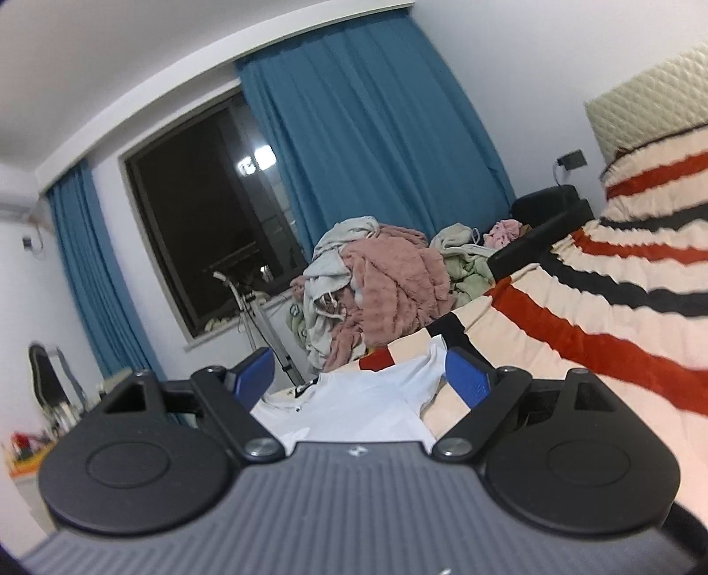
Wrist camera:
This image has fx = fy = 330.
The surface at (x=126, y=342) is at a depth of 5.6ft.
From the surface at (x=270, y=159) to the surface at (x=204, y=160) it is 1.5ft.
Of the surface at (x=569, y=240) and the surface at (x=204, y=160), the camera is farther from the surface at (x=204, y=160).
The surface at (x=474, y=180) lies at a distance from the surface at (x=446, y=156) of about 0.8ft.
